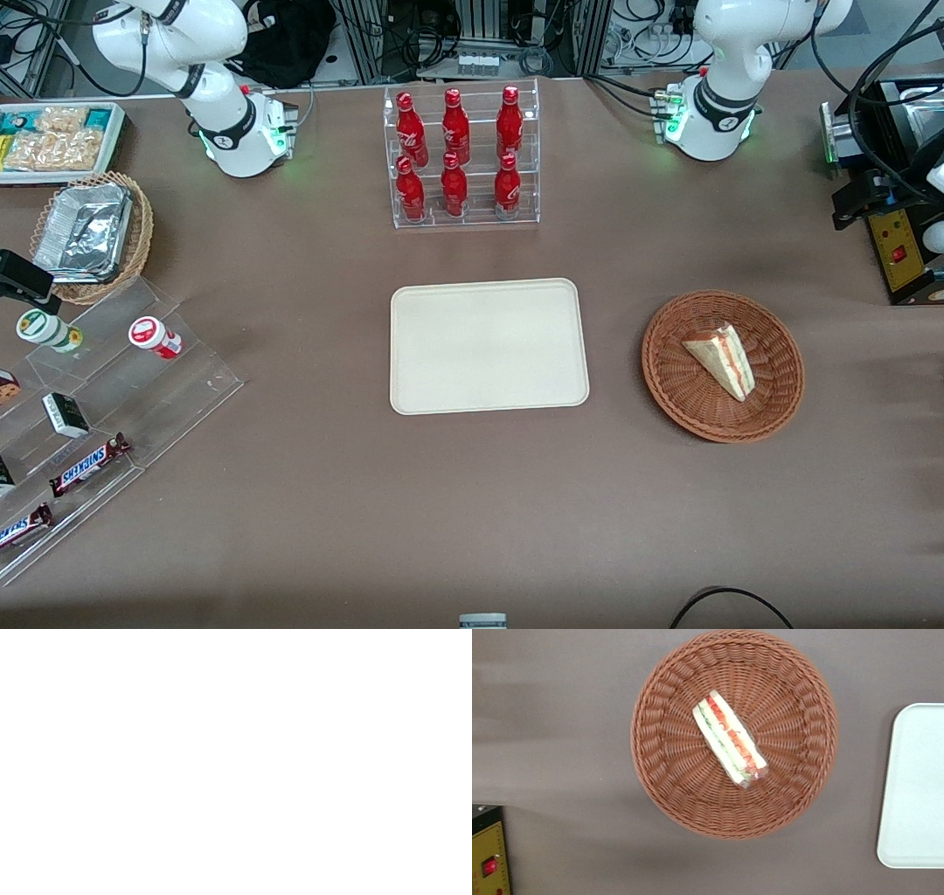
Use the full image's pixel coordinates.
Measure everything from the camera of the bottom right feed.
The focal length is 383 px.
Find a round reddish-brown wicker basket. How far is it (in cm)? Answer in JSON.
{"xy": [660, 770], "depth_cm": 58.5}
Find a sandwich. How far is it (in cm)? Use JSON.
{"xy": [730, 740], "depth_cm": 49.7}
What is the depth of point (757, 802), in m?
0.604
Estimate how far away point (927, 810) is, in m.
0.613
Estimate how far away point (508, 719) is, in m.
0.592
